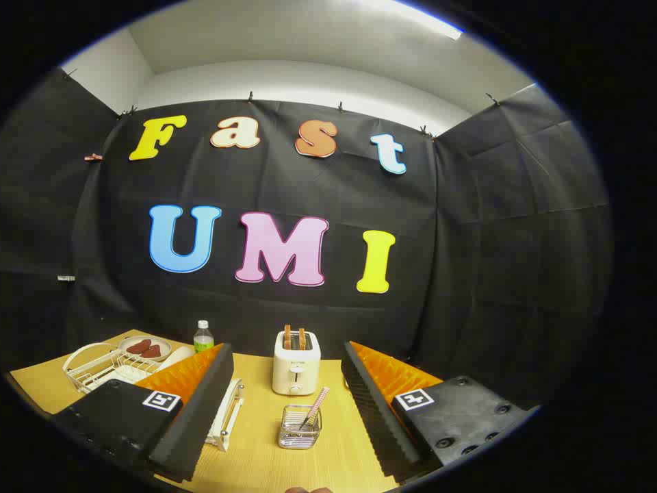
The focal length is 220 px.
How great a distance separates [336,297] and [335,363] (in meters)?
0.308

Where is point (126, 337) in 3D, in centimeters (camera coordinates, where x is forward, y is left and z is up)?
(55.0, 79.0, -42.0)

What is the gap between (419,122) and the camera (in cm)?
113.1

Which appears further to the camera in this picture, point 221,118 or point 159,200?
point 221,118

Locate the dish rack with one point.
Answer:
[103, 365]

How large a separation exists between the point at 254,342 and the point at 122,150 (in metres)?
1.303

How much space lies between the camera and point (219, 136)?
84.4 centimetres

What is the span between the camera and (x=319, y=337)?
2.853 ft

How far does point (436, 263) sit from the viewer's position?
1.022 m

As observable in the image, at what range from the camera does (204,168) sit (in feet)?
2.664

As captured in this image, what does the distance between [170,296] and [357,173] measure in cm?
102.8

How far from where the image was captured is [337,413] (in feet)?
1.379

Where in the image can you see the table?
[259,465]

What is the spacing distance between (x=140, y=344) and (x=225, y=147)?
100.8cm

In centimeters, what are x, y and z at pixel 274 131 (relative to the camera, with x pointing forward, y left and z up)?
(91.6, 23.0, 63.5)

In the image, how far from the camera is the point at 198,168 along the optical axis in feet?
2.642

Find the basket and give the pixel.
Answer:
[294,429]

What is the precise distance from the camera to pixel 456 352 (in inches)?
30.66

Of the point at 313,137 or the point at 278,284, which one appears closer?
the point at 278,284
